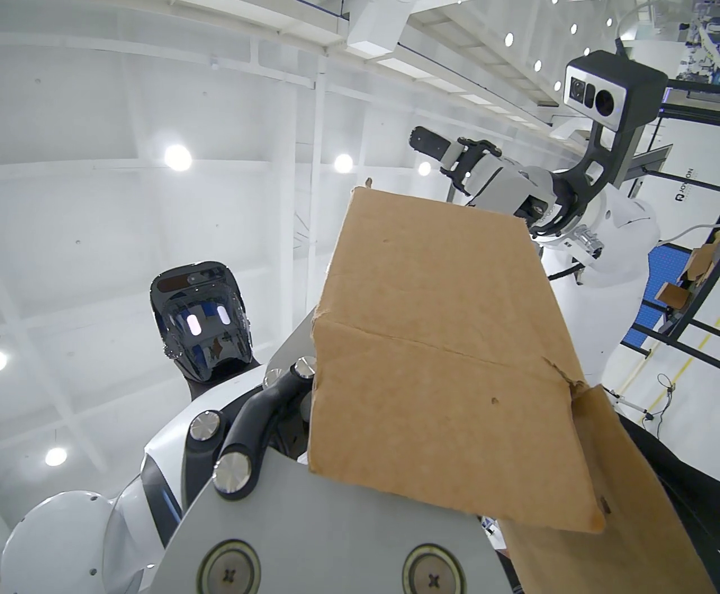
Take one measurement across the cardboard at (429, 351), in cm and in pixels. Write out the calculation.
Actual span ~ 7.2 cm
Edges: (312, 329), (581, 381)
Span in the image = sqrt((581 - 312)**2 + (381 - 329)**2) = 274 px
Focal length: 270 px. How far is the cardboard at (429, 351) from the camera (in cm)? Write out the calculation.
Distance = focal length * actual span / span in the image = 270 * 7.2 / 274 = 7.1 cm
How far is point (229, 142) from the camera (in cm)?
325.5
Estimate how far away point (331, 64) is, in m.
3.38
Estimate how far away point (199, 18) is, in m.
2.50
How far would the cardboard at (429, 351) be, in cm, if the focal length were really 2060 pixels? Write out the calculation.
Distance = focal length * actual span / span in the image = 2060 * 7.2 / 274 = 54.1 cm
